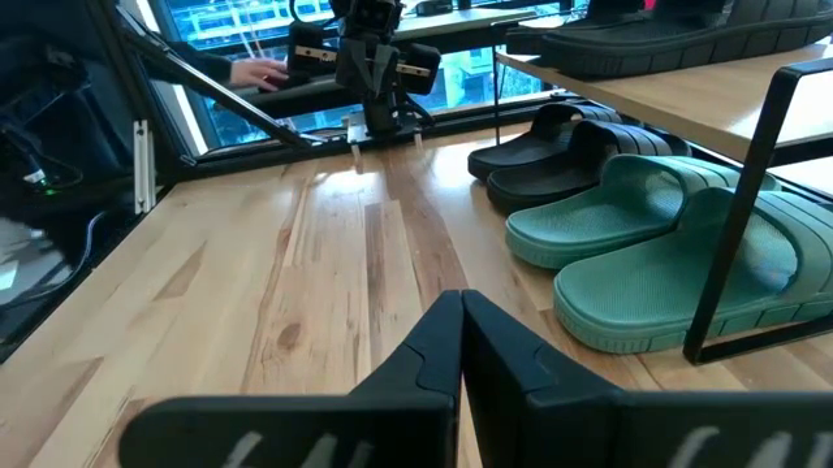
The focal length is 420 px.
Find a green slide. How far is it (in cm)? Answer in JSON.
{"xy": [565, 232], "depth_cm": 36.1}
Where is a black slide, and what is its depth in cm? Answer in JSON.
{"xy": [530, 186], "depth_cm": 46.7}
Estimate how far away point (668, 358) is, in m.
0.274
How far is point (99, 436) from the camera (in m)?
0.276
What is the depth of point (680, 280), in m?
0.299
